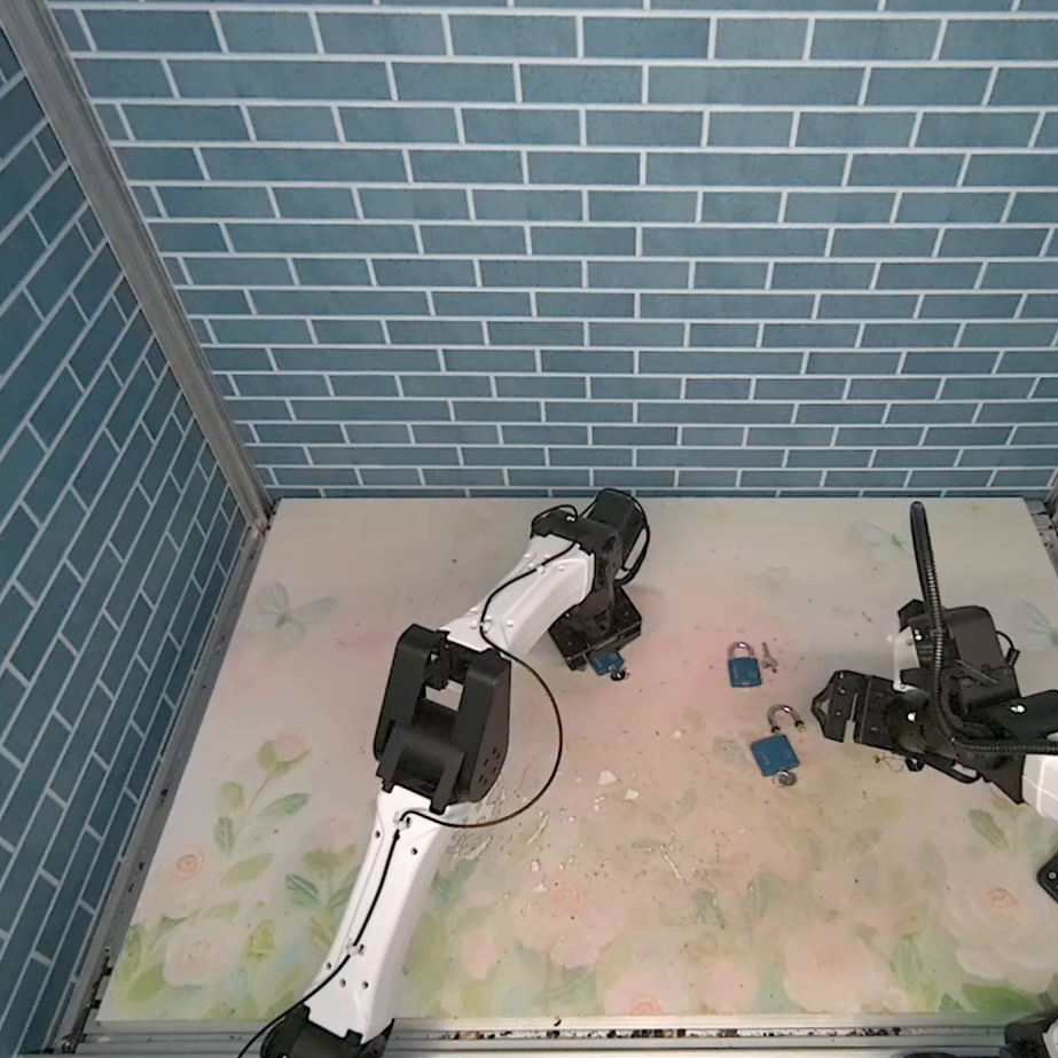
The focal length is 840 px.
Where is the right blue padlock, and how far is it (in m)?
(775, 754), 0.973 m
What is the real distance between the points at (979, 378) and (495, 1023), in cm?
95.7
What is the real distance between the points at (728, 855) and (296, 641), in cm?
60.7
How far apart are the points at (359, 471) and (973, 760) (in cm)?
93.4
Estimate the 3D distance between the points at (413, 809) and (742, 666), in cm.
50.4
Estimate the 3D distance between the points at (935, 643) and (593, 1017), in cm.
48.1
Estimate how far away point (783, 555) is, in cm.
118.2
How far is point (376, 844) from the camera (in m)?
0.668
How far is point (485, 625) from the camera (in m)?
0.688
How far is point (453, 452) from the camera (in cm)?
120.0
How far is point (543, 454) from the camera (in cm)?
120.4
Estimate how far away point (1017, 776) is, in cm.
60.7
